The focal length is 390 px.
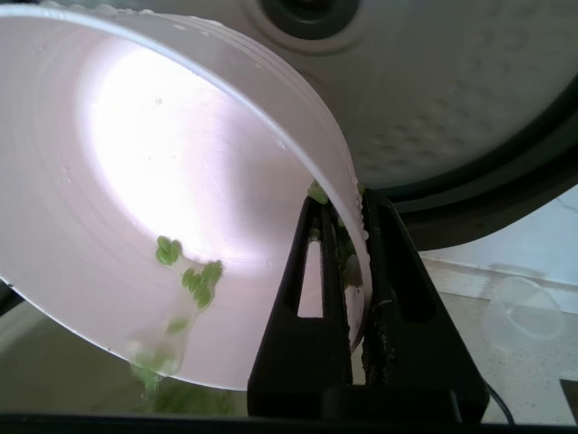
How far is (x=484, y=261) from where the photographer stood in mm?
479

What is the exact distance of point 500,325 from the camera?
0.493 m

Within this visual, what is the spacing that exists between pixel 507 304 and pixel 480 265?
0.219 feet

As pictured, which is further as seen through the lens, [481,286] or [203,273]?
[481,286]

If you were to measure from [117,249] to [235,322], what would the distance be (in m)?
0.068

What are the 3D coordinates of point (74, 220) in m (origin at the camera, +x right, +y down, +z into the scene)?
(-0.099, 0.001, 0.187)

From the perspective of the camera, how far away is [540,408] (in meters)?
0.424

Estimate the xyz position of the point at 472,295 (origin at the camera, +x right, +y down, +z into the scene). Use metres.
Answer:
(0.242, 0.103, 0.501)

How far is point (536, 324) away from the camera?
48.9 centimetres

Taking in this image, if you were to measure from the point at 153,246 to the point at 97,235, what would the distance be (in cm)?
2.6

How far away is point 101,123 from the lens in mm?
172

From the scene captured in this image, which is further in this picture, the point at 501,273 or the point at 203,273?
the point at 501,273

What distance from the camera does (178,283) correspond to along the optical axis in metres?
0.205

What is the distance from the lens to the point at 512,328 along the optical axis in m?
0.492

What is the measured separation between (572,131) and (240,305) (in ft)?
0.549

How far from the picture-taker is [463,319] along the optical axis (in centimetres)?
49.0

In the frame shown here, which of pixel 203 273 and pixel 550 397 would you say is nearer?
pixel 203 273
